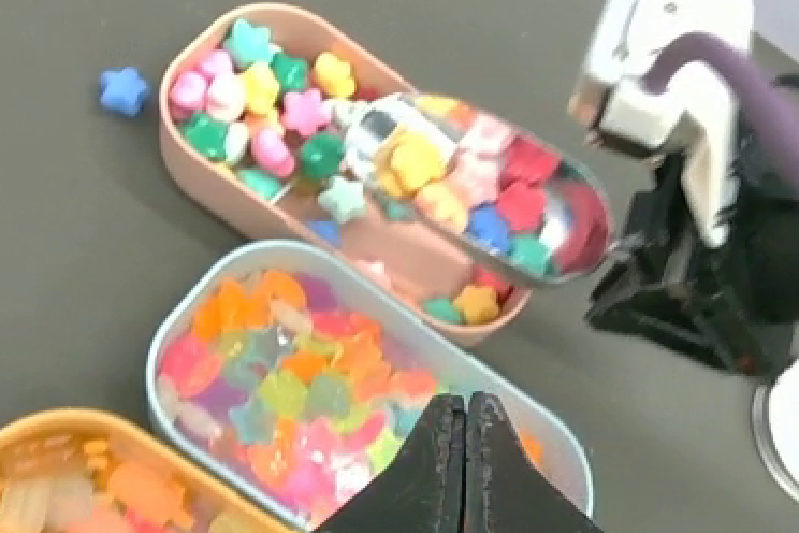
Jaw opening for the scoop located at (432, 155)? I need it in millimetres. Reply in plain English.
About 62 millimetres.

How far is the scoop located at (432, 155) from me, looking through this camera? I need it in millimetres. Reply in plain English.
392 millimetres, roughly.

